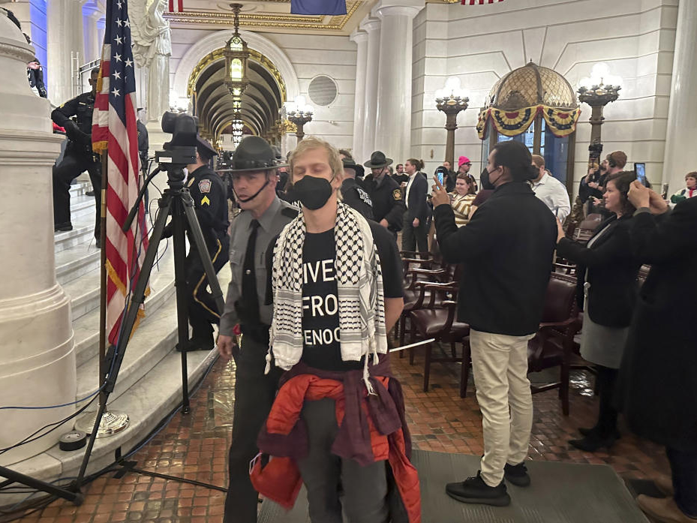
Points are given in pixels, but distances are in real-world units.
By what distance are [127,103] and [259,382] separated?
182 centimetres

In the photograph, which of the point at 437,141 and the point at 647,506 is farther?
the point at 437,141

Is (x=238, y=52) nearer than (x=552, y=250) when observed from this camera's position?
No

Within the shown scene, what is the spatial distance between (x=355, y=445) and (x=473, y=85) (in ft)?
45.1

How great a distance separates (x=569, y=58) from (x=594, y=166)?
4.59 m

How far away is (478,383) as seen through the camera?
300cm

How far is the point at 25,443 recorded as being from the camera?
9.77 feet

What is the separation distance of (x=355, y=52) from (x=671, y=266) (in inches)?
678

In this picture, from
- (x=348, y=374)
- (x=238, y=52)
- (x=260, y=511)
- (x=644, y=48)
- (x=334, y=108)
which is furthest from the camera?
(x=334, y=108)

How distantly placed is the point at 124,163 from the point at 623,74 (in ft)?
39.4

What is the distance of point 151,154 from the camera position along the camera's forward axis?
30.1ft

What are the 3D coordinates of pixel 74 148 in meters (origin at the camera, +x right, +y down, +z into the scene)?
(-2.94, -1.21, 6.01)

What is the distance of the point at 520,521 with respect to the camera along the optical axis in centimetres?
286

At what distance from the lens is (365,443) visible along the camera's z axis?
76.3 inches

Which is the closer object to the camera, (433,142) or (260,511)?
(260,511)

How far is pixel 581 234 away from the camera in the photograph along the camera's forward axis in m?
8.29

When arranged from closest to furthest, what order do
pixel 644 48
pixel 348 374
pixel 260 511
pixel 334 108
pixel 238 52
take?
pixel 348 374 < pixel 260 511 < pixel 644 48 < pixel 238 52 < pixel 334 108

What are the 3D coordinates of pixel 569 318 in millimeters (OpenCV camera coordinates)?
(1690, 435, 4283)

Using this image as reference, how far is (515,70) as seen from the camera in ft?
40.9

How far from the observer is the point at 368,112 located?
1610cm

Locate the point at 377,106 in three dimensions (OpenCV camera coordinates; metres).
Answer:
(0.79, -4.22, 15.22)

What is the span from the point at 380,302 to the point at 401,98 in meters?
13.4

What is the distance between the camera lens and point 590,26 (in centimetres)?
1255
